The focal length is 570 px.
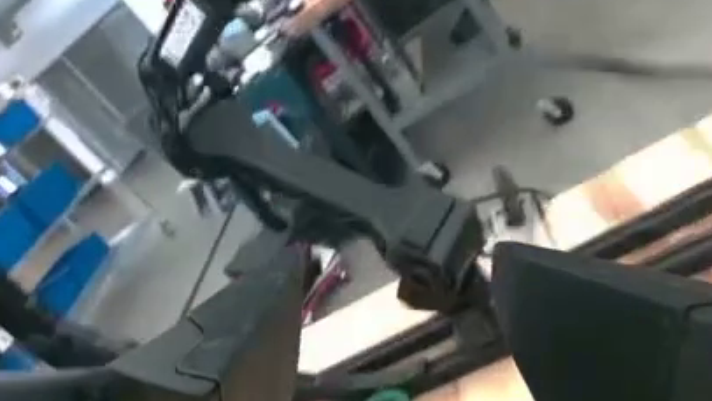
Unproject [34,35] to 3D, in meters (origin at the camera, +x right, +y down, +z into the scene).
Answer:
(-2.437, -1.248, 4.150)

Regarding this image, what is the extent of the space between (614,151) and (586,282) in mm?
2113

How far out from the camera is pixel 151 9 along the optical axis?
442.9 cm

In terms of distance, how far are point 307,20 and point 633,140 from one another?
127.8 cm

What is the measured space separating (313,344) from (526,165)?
1.73m

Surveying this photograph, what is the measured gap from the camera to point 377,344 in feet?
2.03

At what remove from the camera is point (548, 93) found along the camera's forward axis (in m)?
2.56

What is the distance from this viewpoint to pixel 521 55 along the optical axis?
3016 millimetres

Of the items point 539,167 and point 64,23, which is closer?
point 539,167

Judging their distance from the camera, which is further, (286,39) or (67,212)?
(67,212)

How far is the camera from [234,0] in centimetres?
33.9

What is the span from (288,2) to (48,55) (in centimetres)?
244.9

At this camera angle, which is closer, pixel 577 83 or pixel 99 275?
pixel 577 83

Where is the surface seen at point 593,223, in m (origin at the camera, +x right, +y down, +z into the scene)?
(0.238, 0.022, 0.574)

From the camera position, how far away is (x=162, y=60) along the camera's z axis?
1.436 ft

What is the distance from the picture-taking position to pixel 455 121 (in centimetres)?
293.2

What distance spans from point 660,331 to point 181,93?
0.46 meters

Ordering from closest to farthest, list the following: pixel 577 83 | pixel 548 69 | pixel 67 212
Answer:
pixel 577 83 → pixel 548 69 → pixel 67 212

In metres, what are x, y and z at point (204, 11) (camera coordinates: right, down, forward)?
(-0.097, -0.121, 0.353)

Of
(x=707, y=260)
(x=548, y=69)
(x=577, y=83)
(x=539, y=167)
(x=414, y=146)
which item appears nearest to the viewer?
(x=707, y=260)

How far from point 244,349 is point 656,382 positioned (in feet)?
0.16

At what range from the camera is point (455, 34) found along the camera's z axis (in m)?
2.86

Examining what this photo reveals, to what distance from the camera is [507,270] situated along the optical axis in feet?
0.33
